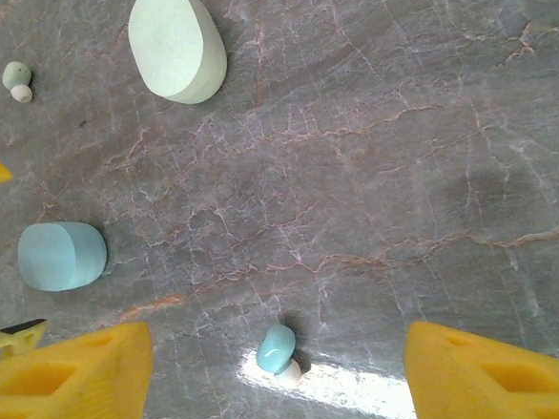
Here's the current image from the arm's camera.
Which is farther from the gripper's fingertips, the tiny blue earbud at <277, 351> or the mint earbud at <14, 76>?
The mint earbud
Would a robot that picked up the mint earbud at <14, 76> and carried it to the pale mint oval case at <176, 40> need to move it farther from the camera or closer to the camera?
Closer
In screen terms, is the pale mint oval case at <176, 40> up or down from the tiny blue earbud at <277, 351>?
Up
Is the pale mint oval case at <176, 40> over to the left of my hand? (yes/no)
Yes
